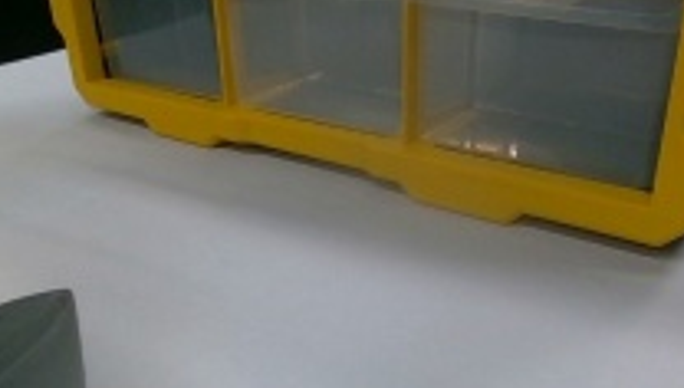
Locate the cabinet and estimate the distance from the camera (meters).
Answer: x=412, y=41, 0.332 m
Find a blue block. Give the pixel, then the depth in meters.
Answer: I can't tell, because I don't see any blue block.
